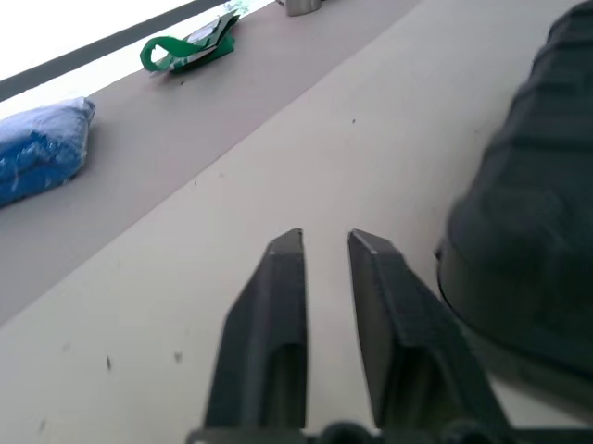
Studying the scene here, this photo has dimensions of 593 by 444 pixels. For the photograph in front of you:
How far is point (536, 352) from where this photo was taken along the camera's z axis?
11.1 cm

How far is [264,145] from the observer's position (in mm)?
296

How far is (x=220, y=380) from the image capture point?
2.41 inches

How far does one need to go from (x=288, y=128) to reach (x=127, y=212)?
144 mm

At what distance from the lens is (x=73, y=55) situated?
672 millimetres

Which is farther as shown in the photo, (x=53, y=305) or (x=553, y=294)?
(x=53, y=305)

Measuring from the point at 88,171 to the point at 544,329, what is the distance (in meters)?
0.366

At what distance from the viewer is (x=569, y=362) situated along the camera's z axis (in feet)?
0.348

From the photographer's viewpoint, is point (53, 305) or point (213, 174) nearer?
point (53, 305)

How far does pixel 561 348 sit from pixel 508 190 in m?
0.051

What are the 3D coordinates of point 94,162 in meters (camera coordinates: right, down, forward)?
(-0.197, -0.059, 0.356)

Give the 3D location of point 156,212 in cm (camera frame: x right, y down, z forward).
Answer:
(-9.9, -0.7, 25.8)

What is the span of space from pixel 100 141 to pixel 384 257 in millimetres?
402

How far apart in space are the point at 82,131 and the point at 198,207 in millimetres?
197

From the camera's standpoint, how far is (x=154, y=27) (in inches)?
30.68

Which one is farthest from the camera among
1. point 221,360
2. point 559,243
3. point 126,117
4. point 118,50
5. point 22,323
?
point 118,50

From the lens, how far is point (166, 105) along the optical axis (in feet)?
1.419

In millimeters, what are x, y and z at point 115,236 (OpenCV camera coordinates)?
(-122, 10, 246)

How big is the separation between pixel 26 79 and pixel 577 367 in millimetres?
806

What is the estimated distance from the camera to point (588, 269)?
9.7 cm

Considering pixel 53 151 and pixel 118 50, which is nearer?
pixel 53 151

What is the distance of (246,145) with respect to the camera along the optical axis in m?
0.304

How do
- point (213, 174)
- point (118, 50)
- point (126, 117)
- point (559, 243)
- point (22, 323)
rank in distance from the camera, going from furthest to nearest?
point (118, 50) > point (126, 117) > point (213, 174) > point (22, 323) > point (559, 243)
